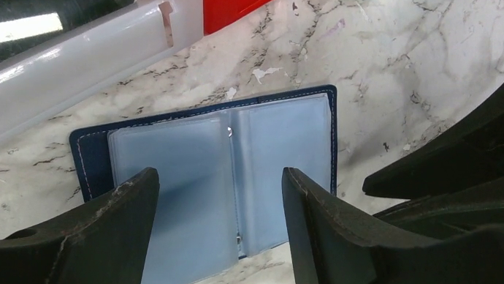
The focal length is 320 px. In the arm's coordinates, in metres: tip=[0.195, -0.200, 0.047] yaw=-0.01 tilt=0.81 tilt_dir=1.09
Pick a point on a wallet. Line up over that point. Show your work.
Wallet: pixel (219, 148)
Where the gripper would land: (201, 161)
Error right in the image: about 0.011 m
Error up in the image: about 0.006 m
Image right, in the arm's axes = (cos(yaw), sin(yaw)) = (cos(-0.01), sin(-0.01)) = (1.000, -0.010)
Image up, in the arm's axes = (-sin(yaw), cos(yaw)) = (0.010, 1.000)
Move = error right * image right + error up * image up = 0.011 * (1.000, -0.010) + 0.006 * (0.010, 1.000) = (0.011, 0.006) m
New position = tip + move = (0.195, -0.200) + (0.011, 0.006) = (0.206, -0.194) m
Distance to move = sqrt(0.011^2 + 0.006^2) = 0.013 m
Lined up before moving (within 0.02 m)? 0.013 < 0.02, so yes
